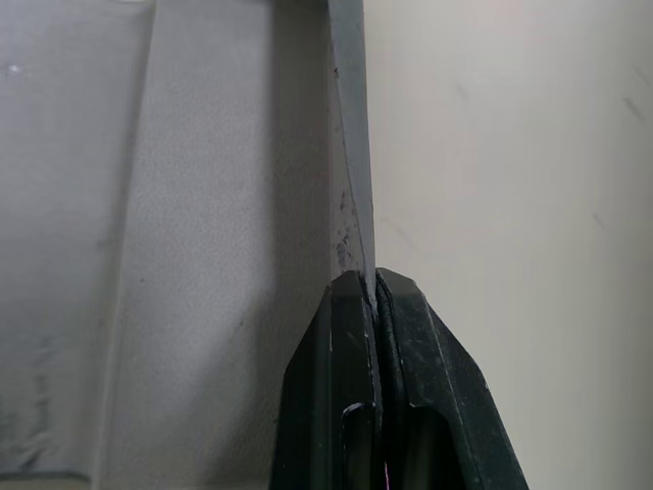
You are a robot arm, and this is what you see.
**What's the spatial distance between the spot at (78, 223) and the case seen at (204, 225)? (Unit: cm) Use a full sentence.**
The case seen at (204, 225) lies at a distance from the spot at (78, 223) of about 3.4cm.

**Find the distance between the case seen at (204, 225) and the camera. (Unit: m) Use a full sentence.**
Along the camera's viewing axis, the case seen at (204, 225) is 0.108m out.

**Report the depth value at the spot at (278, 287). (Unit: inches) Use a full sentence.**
The camera is separated from the spot at (278, 287) by 4.1in.

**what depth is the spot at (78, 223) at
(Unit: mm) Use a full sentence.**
The spot at (78, 223) appears at a camera distance of 106mm.

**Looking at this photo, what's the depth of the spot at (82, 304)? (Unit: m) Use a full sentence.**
The range from the camera to the spot at (82, 304) is 0.097m.

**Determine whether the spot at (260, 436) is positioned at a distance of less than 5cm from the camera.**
No.

